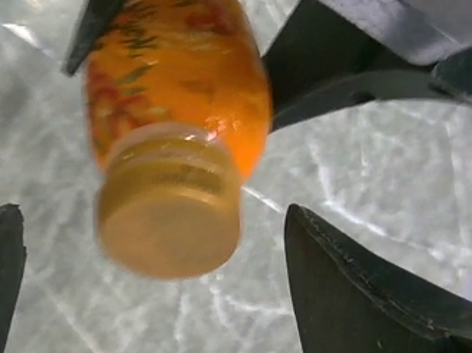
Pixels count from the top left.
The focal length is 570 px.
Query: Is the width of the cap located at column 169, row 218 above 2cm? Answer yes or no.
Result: Yes
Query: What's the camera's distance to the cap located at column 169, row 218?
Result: 14.5cm
